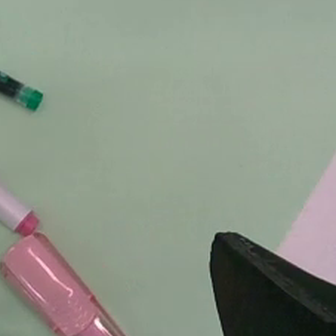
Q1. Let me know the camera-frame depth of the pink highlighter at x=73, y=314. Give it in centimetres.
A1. 25.5 cm

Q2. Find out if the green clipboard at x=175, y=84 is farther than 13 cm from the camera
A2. yes

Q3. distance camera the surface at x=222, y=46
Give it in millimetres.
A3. 306 mm

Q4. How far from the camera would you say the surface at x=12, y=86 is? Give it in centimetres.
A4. 27.2 cm

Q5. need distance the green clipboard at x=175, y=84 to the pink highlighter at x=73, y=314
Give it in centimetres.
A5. 12.4 cm

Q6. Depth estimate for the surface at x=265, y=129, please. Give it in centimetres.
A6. 30.4 cm

